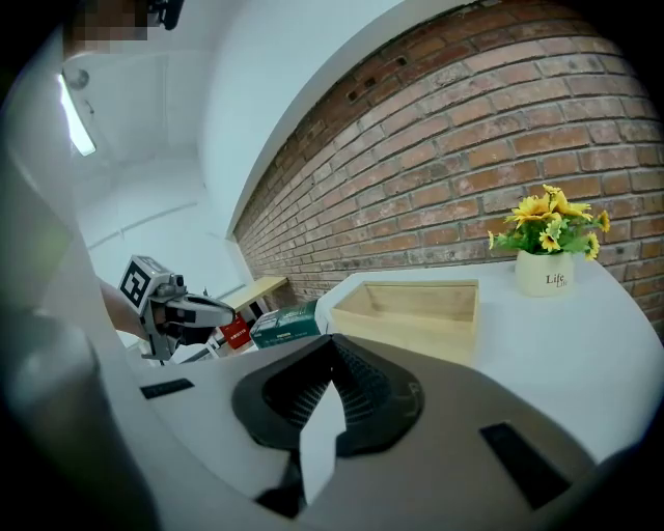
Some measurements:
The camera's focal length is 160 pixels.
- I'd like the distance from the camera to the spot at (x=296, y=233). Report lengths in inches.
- approximately 36.2 in
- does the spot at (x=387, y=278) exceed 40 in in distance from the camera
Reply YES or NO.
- NO
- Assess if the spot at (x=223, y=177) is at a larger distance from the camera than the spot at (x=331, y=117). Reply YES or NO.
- YES
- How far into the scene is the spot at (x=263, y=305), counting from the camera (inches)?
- approximately 89.0 in
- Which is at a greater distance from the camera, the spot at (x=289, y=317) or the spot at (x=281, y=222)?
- the spot at (x=281, y=222)
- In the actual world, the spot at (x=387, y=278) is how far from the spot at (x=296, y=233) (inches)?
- approximately 24.2 in
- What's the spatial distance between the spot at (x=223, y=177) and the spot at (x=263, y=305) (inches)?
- approximately 71.2 in
